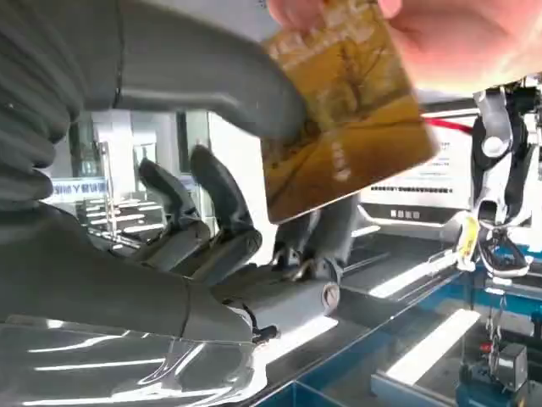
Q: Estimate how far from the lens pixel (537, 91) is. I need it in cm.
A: approx. 150.0 cm
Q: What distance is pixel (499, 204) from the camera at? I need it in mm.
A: approx. 1469 mm
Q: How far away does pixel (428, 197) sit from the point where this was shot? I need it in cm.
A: approx. 729.9 cm
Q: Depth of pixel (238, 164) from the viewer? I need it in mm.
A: approx. 3531 mm
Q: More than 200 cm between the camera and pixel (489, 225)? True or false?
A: false
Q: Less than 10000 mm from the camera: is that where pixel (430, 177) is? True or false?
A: true
